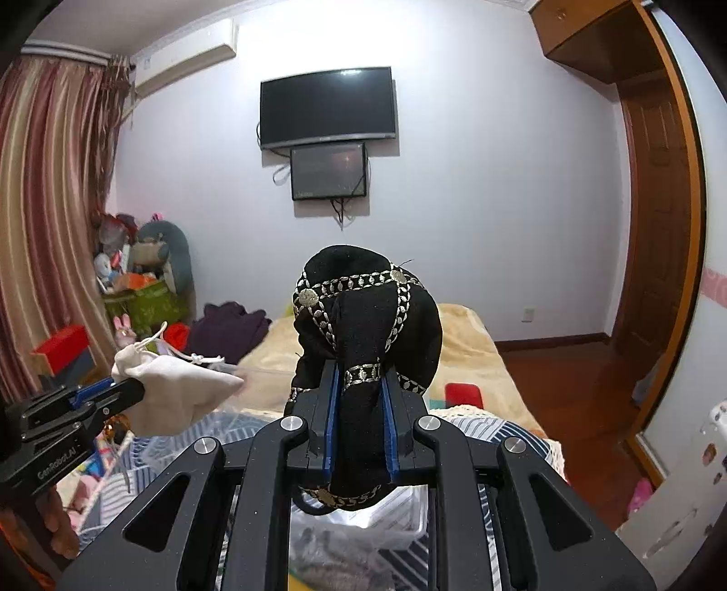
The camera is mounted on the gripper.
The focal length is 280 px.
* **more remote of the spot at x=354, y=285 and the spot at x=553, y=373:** spot at x=553, y=373
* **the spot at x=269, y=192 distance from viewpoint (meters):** 1.4
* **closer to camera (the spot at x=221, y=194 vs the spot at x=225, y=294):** spot at x=221, y=194
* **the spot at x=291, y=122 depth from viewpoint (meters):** 1.2
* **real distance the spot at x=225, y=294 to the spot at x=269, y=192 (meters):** 0.7
